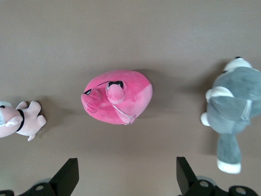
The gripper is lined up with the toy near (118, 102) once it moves 3.0 cm to the left and 3.4 cm up.
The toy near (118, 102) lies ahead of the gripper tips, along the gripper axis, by 18.3 cm.
